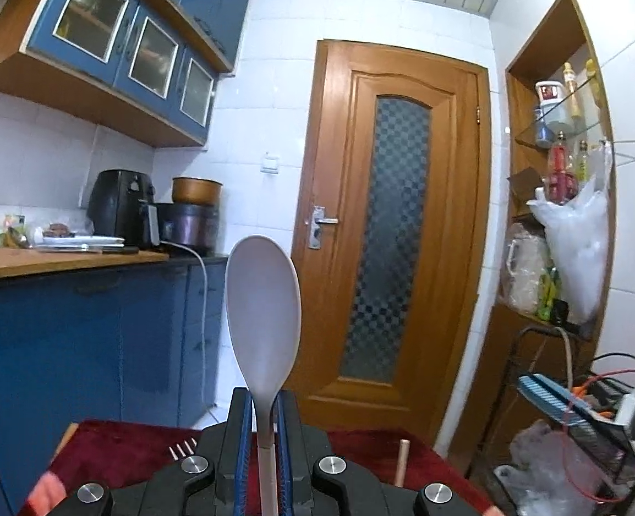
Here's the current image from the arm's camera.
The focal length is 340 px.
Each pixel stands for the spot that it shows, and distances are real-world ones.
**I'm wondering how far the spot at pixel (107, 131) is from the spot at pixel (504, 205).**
175.7 cm

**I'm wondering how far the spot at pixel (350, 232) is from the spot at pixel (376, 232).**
11.6 cm

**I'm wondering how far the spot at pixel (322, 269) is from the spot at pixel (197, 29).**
116.4 cm

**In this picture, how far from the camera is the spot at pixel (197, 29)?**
Looks like 111.4 cm.

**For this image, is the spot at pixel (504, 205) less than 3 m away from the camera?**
yes

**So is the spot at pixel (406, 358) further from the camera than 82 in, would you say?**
no

